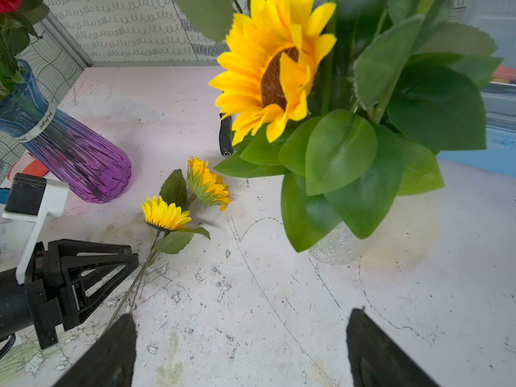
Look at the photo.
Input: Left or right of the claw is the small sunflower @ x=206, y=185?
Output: left
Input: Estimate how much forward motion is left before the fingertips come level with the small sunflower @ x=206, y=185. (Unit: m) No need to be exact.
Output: 0.26 meters
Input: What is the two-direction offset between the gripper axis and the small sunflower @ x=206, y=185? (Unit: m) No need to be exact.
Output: 0.05 meters left and 0.09 meters down
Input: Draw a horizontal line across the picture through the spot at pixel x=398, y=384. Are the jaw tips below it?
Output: no
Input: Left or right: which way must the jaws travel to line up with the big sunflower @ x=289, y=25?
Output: right
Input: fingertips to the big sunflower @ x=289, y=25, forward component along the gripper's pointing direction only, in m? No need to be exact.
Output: 0.08 meters
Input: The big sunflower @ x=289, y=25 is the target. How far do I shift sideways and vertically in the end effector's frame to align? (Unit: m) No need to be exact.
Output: 0.02 meters right and 0.09 meters up
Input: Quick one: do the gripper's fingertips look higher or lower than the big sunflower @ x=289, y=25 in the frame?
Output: lower
